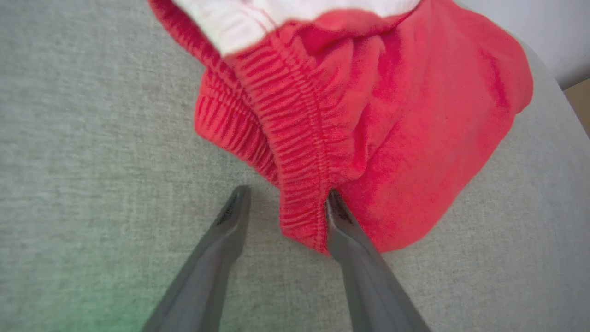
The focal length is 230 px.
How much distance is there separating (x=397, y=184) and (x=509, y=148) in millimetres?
131

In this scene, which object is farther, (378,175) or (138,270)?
(378,175)

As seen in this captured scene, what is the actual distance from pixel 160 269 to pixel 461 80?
0.201 meters

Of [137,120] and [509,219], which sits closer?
[137,120]

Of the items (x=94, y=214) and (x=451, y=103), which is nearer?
(x=94, y=214)

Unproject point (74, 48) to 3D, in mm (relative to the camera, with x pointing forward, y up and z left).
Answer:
(81, 42, 83)

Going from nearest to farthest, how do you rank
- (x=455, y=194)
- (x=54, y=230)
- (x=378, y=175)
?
(x=54, y=230)
(x=378, y=175)
(x=455, y=194)

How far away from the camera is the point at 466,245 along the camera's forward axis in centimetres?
12.6

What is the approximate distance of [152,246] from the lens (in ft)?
0.243

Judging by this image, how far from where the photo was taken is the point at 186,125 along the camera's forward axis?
87 mm

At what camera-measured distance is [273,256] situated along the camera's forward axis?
0.286 ft

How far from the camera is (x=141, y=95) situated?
84mm

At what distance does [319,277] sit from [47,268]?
9.0 centimetres

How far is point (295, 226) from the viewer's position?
89 millimetres

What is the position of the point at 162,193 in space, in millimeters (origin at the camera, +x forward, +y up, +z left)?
(78, -12, 46)

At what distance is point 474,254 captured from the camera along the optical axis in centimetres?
12.7

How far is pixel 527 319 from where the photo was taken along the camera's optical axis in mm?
133

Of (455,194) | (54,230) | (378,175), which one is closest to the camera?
(54,230)

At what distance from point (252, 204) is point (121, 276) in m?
0.047

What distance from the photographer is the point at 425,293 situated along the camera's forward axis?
10.9 centimetres

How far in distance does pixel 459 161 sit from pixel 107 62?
18.3 cm

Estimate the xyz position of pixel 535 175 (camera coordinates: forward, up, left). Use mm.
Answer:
(174, -13, -196)

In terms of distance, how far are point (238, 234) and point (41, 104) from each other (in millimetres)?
80
